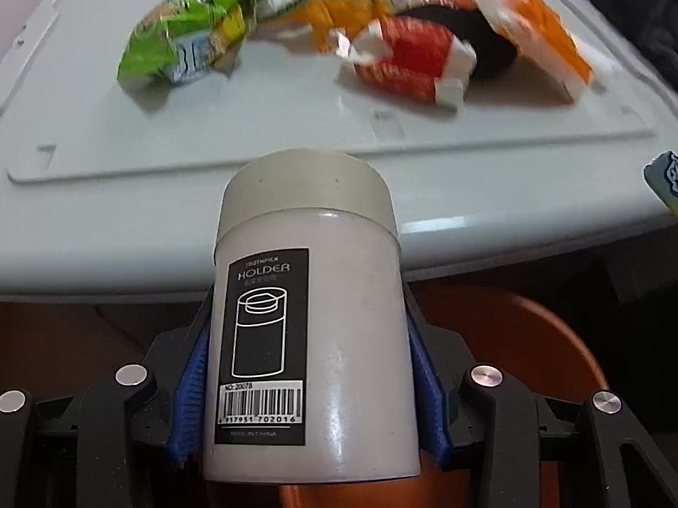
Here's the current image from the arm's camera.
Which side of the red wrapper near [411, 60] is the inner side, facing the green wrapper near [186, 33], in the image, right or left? Left.
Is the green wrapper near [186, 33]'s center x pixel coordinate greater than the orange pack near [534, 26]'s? No.
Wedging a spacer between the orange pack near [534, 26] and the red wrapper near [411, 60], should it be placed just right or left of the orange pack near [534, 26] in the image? Left.
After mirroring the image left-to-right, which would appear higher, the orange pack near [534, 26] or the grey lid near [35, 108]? The orange pack.
